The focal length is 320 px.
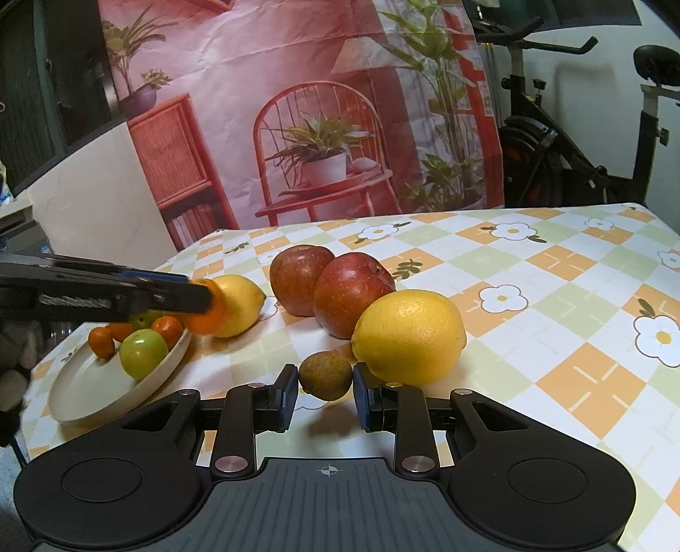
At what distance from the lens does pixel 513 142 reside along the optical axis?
1.000 meters

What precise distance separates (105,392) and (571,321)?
40.8cm

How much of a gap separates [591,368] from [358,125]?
95.2 cm

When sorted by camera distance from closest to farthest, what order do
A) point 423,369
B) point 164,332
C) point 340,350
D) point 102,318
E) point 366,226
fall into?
point 102,318 → point 423,369 → point 340,350 → point 164,332 → point 366,226

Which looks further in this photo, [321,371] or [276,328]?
[276,328]

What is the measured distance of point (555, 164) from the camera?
87.0 cm

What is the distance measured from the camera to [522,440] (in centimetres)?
5.8

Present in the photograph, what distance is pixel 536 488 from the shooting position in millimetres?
42

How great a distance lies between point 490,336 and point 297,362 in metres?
0.140

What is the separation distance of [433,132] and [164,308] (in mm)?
1081

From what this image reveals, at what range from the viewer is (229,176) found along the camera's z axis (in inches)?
33.77

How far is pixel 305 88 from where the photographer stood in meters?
0.797

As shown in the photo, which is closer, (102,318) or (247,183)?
(102,318)

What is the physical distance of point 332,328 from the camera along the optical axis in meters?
0.220

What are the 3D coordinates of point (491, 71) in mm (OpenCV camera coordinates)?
(668, -915, 912)

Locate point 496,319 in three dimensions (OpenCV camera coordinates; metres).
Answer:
(0.122, 0.016, 0.204)

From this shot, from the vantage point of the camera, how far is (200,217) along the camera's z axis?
88.2 cm

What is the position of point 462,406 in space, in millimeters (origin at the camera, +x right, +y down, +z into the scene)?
(39, 31, 80)

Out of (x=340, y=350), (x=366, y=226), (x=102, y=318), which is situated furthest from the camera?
(x=366, y=226)

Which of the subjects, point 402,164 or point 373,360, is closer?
point 373,360

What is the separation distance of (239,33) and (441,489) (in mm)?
1059

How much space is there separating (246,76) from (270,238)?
595mm

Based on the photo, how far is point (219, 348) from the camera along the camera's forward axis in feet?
0.900
